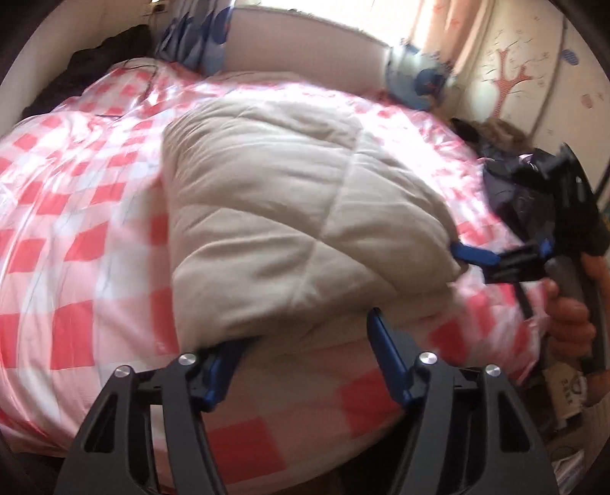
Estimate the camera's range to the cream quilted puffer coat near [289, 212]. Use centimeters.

11.5 cm

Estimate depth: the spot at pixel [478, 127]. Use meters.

0.943 m

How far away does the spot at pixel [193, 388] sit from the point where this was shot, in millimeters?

61 mm

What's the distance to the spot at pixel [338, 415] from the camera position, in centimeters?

15.1 cm

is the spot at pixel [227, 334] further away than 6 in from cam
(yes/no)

no

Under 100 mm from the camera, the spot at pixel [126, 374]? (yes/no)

yes

